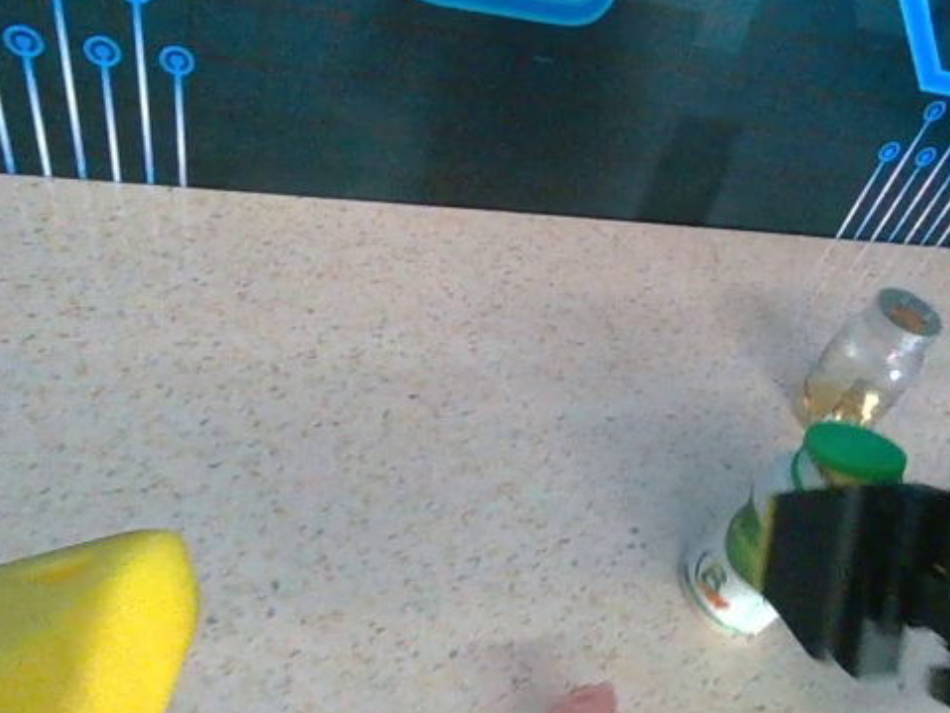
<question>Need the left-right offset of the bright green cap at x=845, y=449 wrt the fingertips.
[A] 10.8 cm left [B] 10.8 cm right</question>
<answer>B</answer>
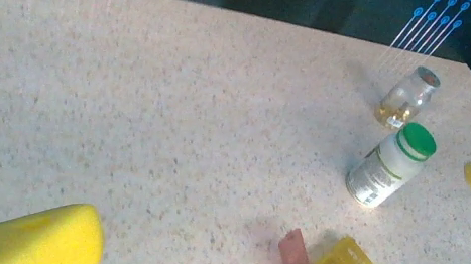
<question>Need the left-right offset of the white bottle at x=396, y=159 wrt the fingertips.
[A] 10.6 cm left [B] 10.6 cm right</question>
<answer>B</answer>
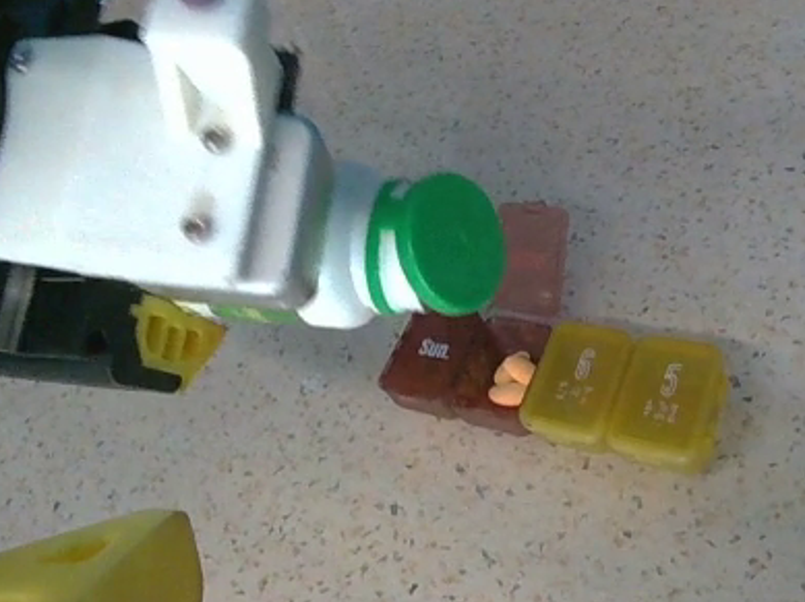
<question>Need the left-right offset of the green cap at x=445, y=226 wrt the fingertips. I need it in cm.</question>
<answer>1.6 cm left.</answer>
